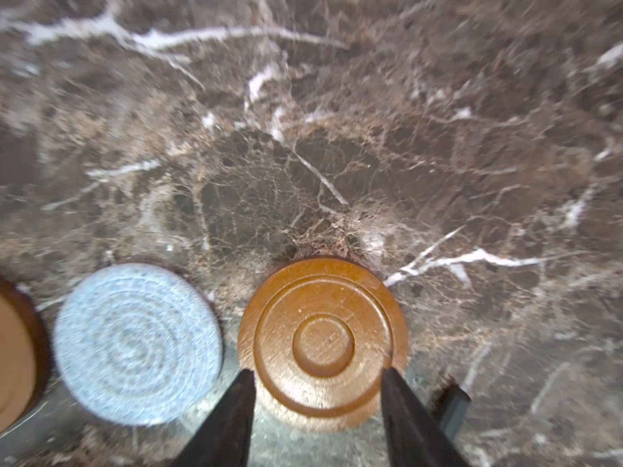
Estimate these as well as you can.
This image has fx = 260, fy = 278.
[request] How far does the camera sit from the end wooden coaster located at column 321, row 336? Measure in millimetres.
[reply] 171
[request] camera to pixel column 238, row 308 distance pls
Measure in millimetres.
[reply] 178
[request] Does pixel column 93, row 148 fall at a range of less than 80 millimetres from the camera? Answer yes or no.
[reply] no
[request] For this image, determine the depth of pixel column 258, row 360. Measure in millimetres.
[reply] 172
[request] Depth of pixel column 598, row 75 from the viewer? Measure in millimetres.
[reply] 161
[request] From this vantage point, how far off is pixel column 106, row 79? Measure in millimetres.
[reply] 166
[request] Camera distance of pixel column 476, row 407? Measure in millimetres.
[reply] 182
